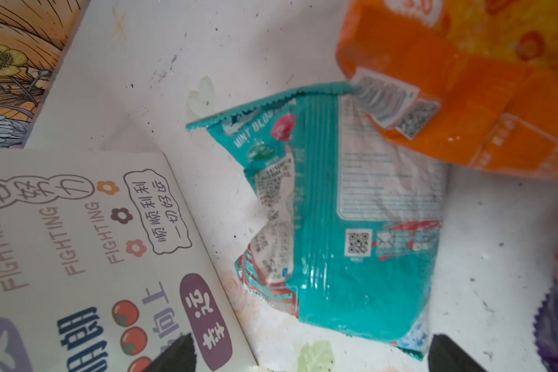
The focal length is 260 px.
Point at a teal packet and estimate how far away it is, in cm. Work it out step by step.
Location: (340, 255)
Edges: (296, 89), (384, 341)
Apparent size = sqrt((384 - 296)**2 + (341 - 89)**2) = 267 px
Physical size ~ 12.9 cm
Depth = focal length * physical size / apparent size = 260 * 12.9 / 267 = 12.6 cm
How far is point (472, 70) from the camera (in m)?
0.083
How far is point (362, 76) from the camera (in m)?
0.074
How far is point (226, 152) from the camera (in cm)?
21.3
